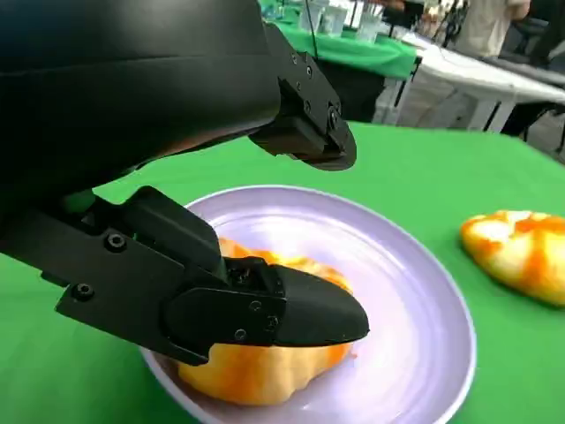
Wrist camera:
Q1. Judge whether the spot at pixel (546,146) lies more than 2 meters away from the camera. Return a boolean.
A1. true

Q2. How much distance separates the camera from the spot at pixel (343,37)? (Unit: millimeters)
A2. around 827 millimeters

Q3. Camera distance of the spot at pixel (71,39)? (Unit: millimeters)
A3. around 53 millimeters

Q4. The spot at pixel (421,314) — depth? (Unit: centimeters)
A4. around 22.3 centimeters

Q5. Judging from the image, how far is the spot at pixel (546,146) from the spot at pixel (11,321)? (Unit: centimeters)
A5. around 413.5 centimeters

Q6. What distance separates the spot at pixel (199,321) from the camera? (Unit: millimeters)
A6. around 87 millimeters

